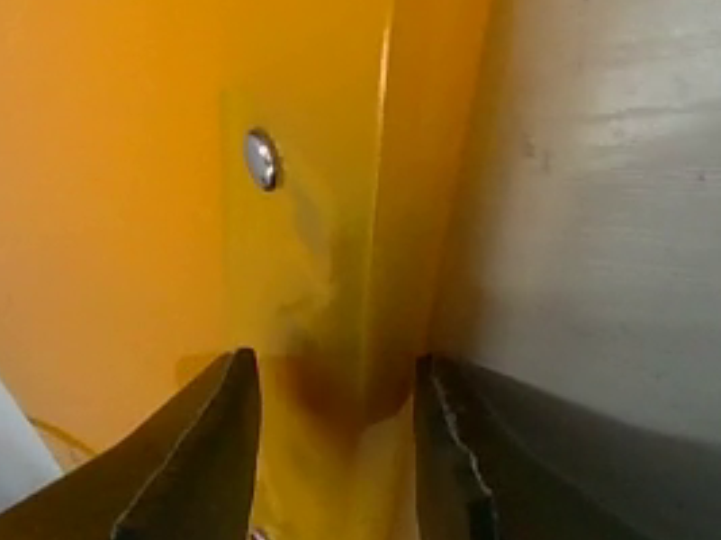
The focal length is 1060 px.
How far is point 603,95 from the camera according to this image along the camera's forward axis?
0.333 feet

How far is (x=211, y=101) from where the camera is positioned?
156 mm

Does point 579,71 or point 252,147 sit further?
point 252,147

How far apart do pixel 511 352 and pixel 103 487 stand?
5.6 centimetres

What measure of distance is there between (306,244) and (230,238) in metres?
0.028

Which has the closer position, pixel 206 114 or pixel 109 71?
pixel 206 114

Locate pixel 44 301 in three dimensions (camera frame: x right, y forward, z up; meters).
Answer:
(-0.081, 0.273, -0.008)

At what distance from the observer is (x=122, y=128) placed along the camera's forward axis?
0.617 feet

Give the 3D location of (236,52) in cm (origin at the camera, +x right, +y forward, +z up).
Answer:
(-1.7, 14.4, 2.9)

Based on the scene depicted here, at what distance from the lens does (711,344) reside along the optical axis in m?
0.105

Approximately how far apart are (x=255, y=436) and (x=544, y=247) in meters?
0.051

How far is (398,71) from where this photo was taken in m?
0.113

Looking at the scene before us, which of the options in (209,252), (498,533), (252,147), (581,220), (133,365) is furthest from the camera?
(133,365)

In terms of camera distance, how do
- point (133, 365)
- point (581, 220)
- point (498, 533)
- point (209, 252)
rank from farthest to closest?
point (133, 365)
point (209, 252)
point (581, 220)
point (498, 533)

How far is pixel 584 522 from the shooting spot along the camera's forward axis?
0.086m

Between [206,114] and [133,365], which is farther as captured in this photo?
[133,365]

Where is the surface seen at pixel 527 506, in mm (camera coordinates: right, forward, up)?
(14, 90, -20)

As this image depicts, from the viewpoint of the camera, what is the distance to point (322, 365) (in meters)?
0.151

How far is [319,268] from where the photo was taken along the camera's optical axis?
0.466 ft

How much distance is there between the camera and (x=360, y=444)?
0.495 ft

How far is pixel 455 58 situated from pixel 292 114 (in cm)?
3.0

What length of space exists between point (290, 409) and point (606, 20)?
0.089m
